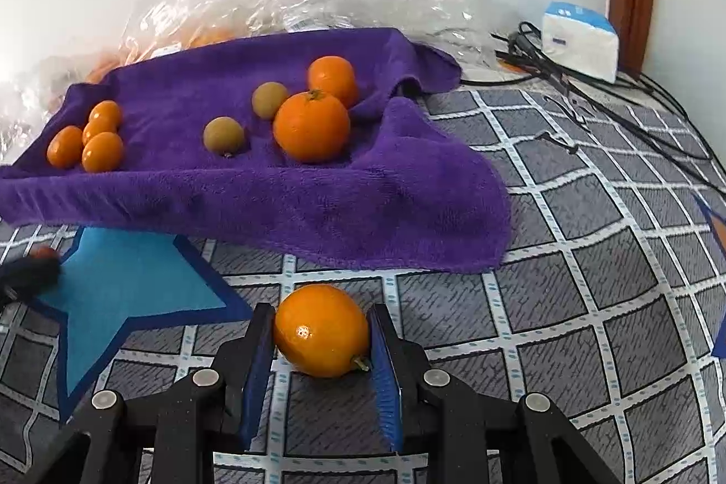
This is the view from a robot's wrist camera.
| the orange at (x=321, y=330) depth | 0.10m |
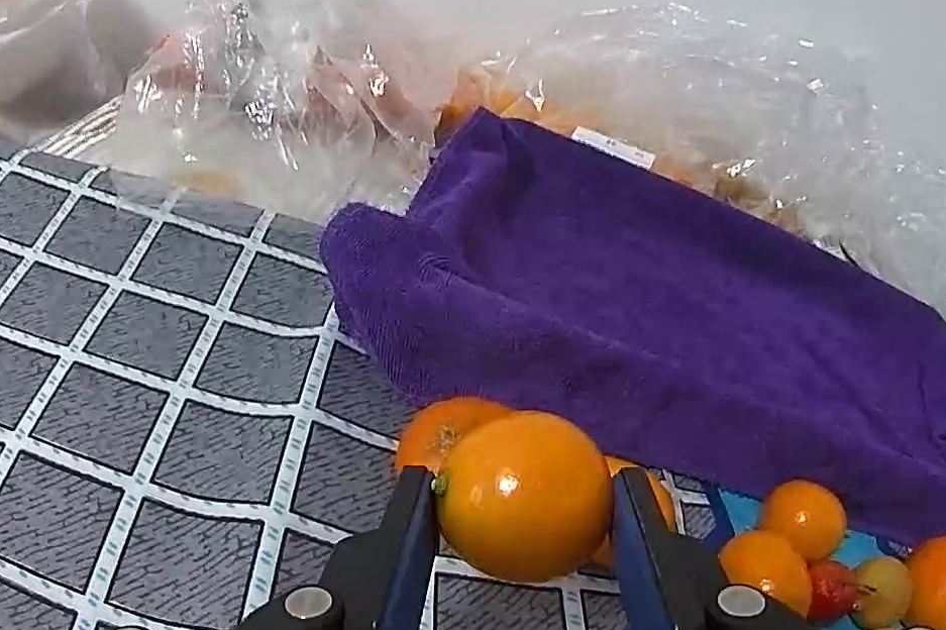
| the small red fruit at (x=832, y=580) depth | 0.18m |
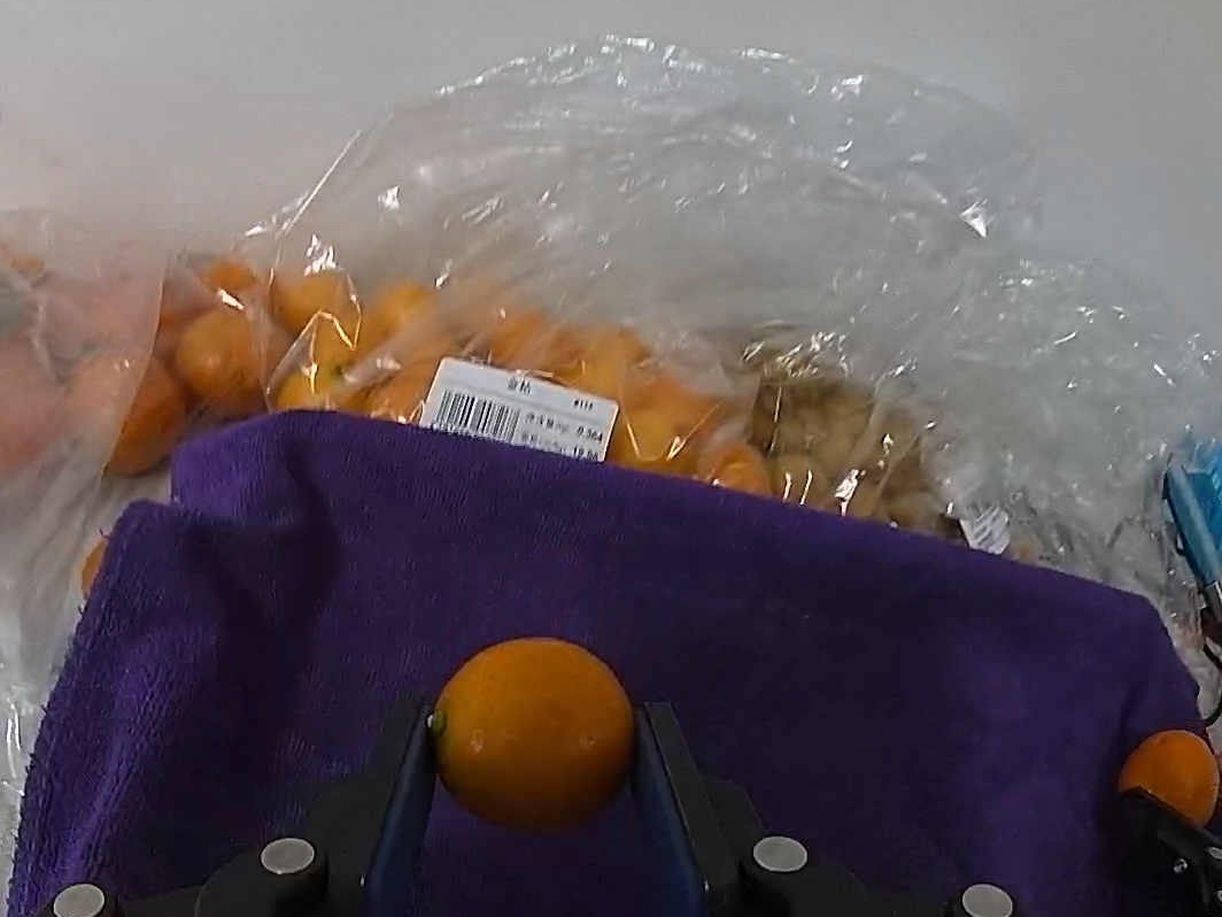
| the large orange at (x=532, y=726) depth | 0.10m |
